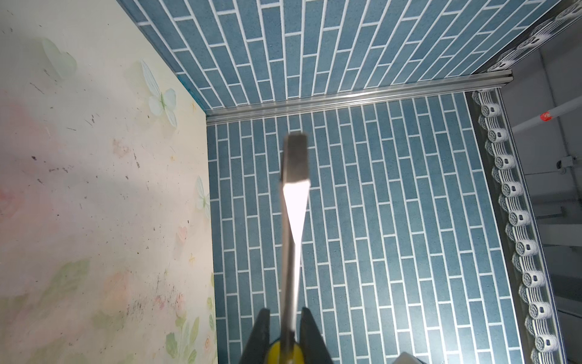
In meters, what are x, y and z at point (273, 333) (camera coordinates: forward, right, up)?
(0.600, -0.029, -0.368)

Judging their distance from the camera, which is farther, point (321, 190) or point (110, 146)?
point (321, 190)

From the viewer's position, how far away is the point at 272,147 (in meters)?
0.672

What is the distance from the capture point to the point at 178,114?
1.521 feet

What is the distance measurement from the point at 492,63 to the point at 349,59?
1.431 ft

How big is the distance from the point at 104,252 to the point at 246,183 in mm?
437

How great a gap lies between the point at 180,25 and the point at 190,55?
7.1 centimetres

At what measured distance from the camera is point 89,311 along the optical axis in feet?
0.747

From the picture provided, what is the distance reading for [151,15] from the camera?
37.4 cm

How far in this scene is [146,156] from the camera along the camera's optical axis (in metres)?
0.346

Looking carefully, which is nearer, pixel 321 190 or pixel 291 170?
pixel 291 170

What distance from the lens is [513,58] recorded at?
572 millimetres

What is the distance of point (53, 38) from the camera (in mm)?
222

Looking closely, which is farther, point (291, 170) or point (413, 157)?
point (413, 157)

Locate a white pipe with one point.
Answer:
(551, 116)

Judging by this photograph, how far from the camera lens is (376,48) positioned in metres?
0.493

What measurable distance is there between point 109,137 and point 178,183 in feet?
0.543

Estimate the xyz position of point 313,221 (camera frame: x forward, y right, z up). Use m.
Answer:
(0.631, 0.093, -0.068)
